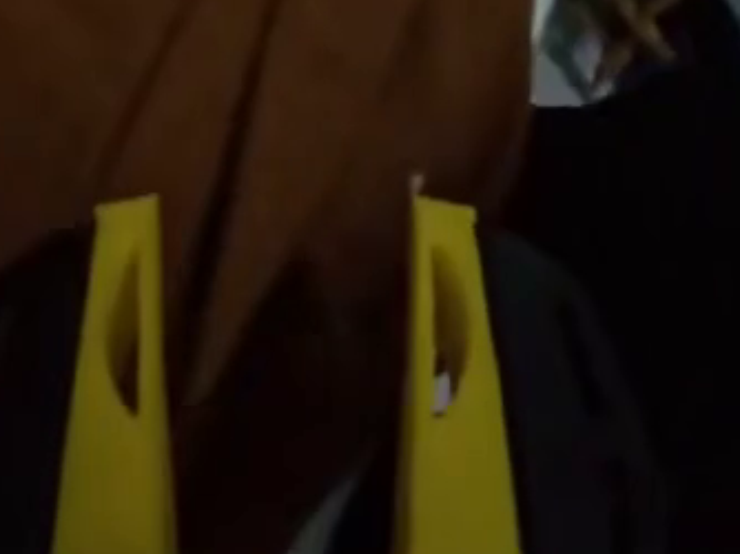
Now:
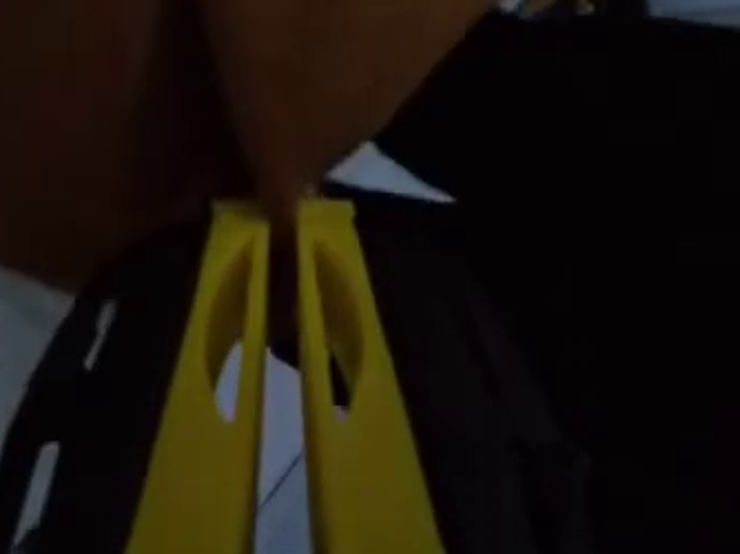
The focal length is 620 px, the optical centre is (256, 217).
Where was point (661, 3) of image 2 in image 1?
out of view
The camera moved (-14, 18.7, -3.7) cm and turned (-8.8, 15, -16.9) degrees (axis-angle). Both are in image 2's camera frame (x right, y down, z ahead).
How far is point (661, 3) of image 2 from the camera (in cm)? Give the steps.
Match in image 1: out of view, so can't triangulate
Depth ≈ 158.8 cm
